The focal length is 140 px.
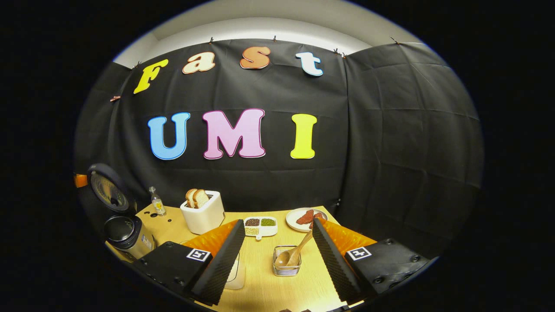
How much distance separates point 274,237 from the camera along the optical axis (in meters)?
0.49

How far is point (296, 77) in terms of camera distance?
82.0cm

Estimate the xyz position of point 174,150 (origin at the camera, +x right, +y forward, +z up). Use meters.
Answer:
(-0.609, 0.649, 0.060)

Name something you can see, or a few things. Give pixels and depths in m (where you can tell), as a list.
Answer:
- white toaster (203, 213): 0.444 m
- wooden table (277, 290)
- rice cooker (125, 236)
- wire chopstick holder (286, 262)
- small bottle (157, 202)

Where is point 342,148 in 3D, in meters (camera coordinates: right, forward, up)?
(0.479, 0.963, 0.095)

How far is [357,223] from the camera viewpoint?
77.7cm

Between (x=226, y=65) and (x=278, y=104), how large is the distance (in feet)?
1.57

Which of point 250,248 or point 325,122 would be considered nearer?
point 250,248

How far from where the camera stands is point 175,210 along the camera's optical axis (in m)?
0.63

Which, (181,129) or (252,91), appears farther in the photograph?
(252,91)

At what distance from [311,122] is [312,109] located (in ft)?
0.36

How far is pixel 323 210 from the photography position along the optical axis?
26.98 inches

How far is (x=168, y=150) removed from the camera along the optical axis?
2.077 ft

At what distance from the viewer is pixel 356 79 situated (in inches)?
34.23

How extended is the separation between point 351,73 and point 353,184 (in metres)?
1.11

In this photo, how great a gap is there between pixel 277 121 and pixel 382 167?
2.425ft

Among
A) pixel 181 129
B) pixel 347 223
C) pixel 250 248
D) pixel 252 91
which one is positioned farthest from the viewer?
pixel 347 223

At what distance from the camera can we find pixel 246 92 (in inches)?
28.90
